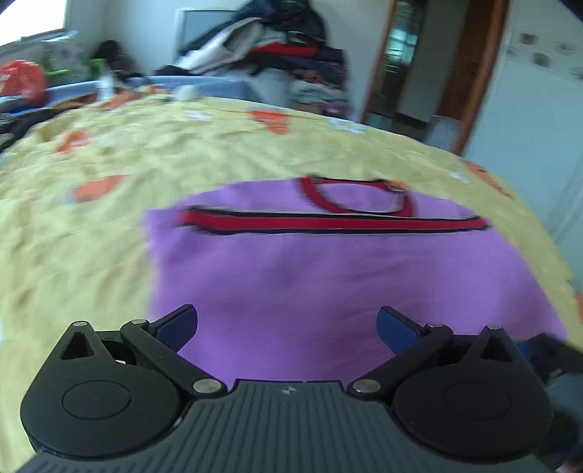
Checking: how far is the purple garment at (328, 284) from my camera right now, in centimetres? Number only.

23.5

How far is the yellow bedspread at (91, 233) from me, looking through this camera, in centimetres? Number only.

23.4

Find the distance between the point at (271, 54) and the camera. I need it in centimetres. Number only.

154.0

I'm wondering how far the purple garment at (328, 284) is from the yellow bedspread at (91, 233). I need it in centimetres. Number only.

24.8

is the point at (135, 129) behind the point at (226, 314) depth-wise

yes

